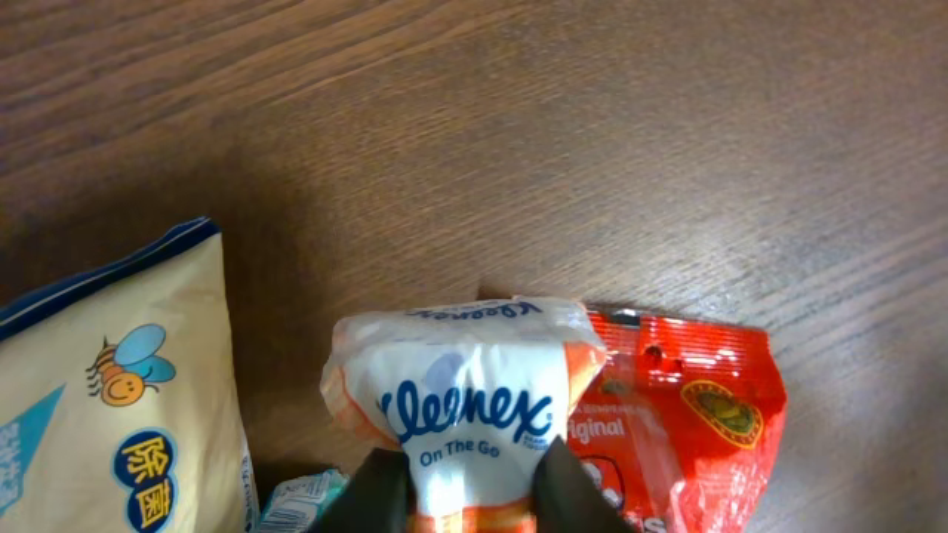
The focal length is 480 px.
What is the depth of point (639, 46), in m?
0.163
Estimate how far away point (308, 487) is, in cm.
14.9
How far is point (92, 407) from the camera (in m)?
0.103
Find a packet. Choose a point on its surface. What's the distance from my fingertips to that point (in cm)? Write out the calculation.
Where the fingertips would meet: at (470, 437), depth ≈ 9.5 cm
Packet: at (455, 379), depth ≈ 7.6 cm
Ahead = object depth - fingertip depth = 7.6 - 9.5 = -1.9 cm
Right of the fingertips ≈ -0.2 cm
Down from the fingertips ≈ -1.6 cm
Distance = sqrt(ahead^2 + right^2 + down^2) = sqrt((-1.9)^2 + (-0.2)^2 + (-1.6)^2) = 2.5 cm
